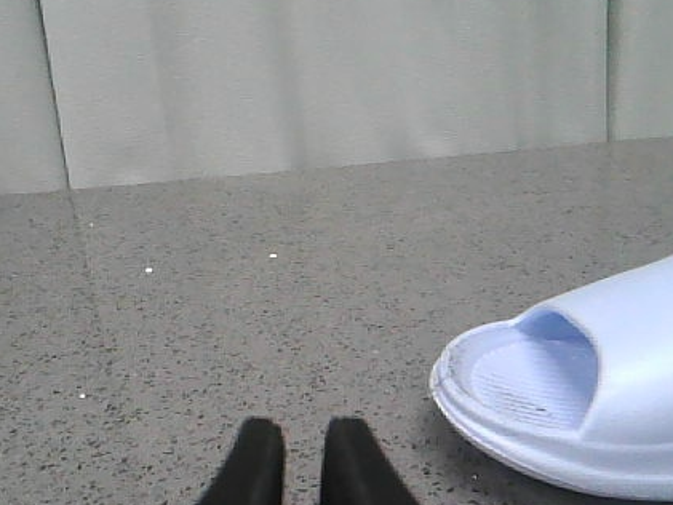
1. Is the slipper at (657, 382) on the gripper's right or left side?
Right
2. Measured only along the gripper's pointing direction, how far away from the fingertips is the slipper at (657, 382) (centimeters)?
~10.8 cm
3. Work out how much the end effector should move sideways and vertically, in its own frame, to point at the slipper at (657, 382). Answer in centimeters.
10.7 cm right, 4.7 cm down
